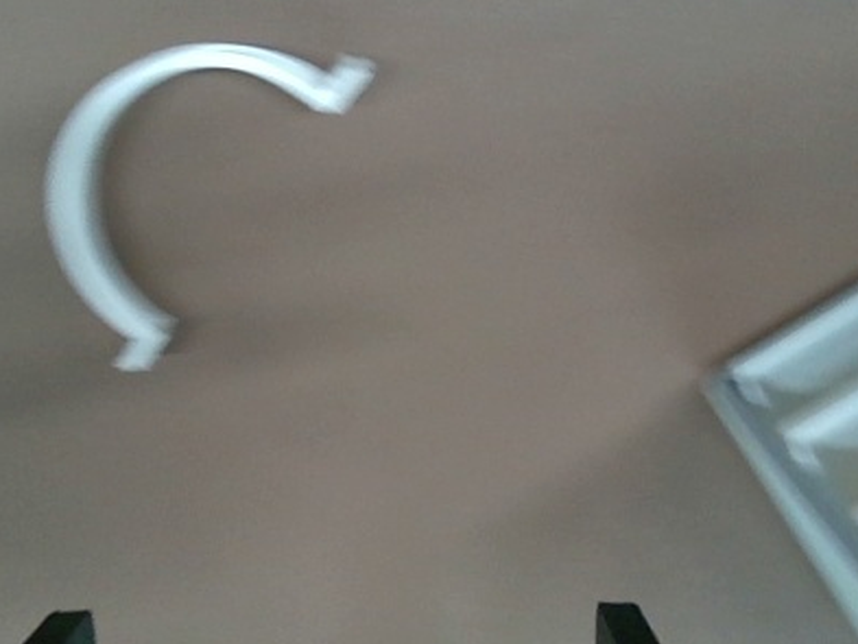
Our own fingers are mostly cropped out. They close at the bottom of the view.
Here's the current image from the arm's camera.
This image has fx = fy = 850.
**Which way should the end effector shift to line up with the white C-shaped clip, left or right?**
Left

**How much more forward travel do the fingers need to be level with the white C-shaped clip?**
24.7 cm

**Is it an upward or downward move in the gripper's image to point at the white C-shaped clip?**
Up

